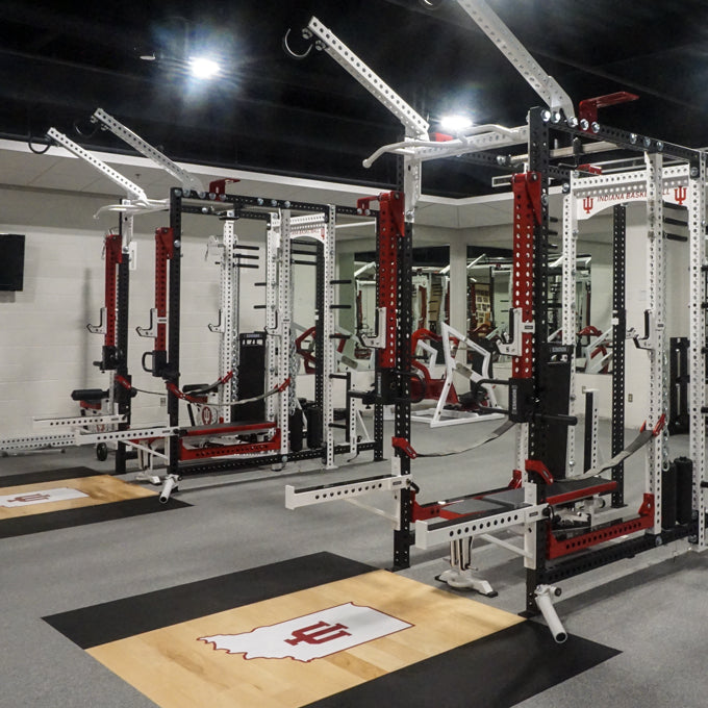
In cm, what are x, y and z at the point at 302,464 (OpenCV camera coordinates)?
(-50, 109, 749)

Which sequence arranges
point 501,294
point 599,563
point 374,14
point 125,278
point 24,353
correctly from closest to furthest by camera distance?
point 599,563
point 374,14
point 125,278
point 24,353
point 501,294

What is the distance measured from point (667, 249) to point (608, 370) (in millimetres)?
2327

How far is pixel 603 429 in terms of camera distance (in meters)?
9.76

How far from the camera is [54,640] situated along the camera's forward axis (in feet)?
11.1

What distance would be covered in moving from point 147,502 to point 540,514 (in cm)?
346

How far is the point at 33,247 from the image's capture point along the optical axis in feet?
26.9

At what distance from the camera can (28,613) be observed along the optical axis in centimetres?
370

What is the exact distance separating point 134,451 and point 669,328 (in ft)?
21.6

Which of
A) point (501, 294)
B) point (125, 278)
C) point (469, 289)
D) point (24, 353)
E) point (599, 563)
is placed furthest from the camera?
point (501, 294)

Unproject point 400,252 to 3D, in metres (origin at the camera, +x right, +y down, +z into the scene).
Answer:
(0.26, -0.57, 4.32)

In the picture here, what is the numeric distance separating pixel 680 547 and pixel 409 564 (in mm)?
1726

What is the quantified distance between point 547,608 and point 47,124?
5926 mm

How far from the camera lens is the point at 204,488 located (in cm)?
645

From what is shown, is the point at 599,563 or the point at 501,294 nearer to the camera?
the point at 599,563

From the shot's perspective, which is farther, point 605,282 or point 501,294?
point 501,294

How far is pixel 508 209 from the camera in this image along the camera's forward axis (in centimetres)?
1006

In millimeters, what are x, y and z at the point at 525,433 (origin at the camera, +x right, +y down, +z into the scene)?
(1069, 497, 4770)

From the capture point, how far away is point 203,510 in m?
5.73

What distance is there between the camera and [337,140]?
8117mm

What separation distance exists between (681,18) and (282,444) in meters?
4.60

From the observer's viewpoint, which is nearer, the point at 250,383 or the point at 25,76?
the point at 25,76

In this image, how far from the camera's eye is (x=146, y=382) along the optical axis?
9000 millimetres
